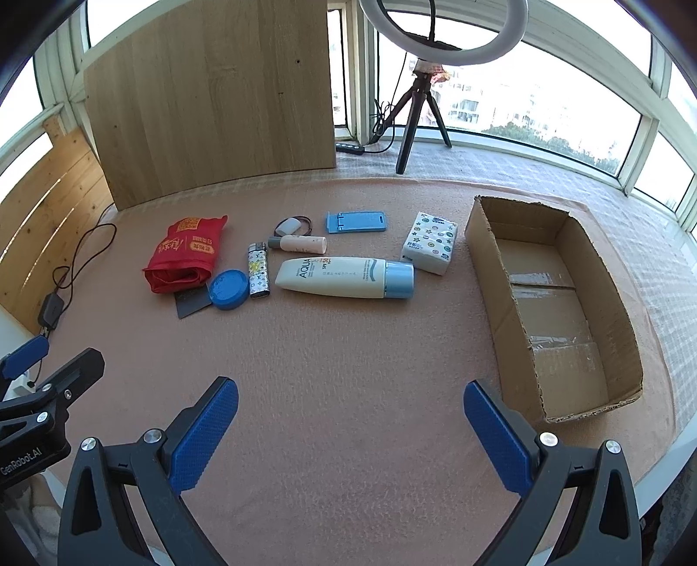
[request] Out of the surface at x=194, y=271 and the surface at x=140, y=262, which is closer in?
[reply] the surface at x=194, y=271
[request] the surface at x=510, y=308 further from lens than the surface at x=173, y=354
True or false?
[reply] false
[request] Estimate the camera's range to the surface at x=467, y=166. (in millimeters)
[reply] 444 mm
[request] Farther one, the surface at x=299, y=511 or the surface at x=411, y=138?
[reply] the surface at x=411, y=138
